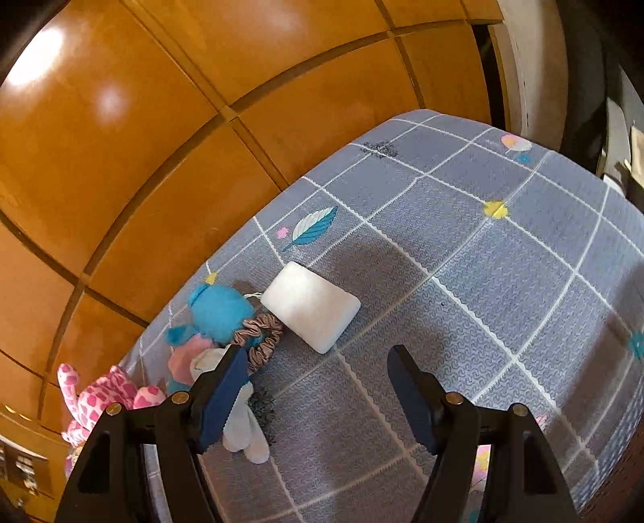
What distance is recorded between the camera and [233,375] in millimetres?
93

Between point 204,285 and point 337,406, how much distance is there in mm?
173

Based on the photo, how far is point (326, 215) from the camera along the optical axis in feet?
1.004

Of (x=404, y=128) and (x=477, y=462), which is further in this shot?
(x=404, y=128)

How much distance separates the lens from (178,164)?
299 mm

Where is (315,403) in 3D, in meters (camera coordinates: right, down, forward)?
(-0.001, 0.103, 0.190)

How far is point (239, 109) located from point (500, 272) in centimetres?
39.1

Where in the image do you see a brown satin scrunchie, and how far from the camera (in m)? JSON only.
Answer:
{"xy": [256, 332], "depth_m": 0.219}

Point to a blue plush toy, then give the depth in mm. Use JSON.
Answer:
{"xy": [219, 311], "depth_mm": 224}

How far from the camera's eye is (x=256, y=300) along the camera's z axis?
28.2 centimetres

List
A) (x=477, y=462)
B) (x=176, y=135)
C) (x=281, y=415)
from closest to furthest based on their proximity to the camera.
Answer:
(x=477, y=462)
(x=281, y=415)
(x=176, y=135)

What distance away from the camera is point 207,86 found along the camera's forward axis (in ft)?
0.811

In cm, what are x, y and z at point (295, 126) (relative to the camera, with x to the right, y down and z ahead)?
(-3.5, -25.4, 35.2)

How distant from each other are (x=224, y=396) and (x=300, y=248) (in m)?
0.229

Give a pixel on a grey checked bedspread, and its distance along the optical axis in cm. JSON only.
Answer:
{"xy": [462, 281], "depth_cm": 18.4}

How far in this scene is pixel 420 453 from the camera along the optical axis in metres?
0.132

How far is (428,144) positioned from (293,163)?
0.224 m

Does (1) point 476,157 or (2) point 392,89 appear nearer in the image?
(1) point 476,157

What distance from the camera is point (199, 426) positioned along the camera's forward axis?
0.202 ft

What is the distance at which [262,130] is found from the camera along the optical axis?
13.07 inches
